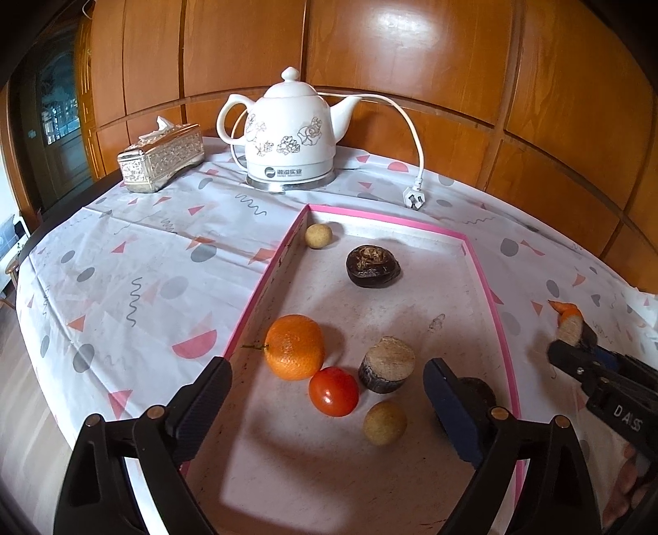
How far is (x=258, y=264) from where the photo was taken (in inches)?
9.43

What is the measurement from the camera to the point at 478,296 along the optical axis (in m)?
0.210

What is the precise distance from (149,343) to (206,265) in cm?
10.1

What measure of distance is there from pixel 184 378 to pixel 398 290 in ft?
0.624

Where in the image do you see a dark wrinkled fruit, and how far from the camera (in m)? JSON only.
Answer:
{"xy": [372, 266], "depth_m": 0.209}

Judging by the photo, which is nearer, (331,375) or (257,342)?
(331,375)

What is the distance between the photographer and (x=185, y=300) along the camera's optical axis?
0.202m

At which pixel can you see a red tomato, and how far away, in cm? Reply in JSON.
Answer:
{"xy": [333, 391], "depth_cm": 13.0}

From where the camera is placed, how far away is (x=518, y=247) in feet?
0.932

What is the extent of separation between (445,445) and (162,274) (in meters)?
0.290

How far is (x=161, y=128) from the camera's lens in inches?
14.38

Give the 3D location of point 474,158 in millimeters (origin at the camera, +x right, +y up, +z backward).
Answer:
(275, 239, -367)

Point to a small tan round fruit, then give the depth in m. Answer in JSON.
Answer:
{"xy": [385, 423], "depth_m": 0.120}

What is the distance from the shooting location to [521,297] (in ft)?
0.788

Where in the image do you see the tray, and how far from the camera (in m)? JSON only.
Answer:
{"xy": [267, 284], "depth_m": 0.189}

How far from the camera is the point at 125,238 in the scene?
27.1cm

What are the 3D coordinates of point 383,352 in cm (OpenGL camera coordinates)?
(3.5, -4.0, -15.0)

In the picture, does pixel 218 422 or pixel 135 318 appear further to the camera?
pixel 135 318

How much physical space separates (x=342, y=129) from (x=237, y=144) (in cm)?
17.3

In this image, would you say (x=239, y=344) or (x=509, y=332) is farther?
(x=509, y=332)

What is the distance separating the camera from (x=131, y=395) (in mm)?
131
